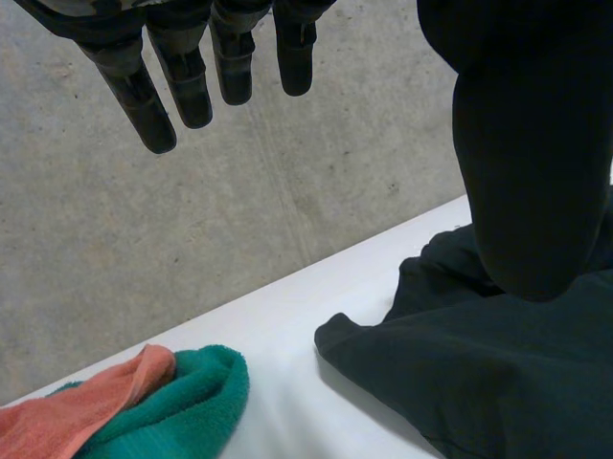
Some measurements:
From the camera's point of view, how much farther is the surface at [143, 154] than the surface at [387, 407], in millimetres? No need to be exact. approx. 292 mm
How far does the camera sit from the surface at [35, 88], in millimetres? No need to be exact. approx. 512 mm
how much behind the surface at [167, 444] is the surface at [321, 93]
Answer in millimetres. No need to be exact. approx. 388 mm
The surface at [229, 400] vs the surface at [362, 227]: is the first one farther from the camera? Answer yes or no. no
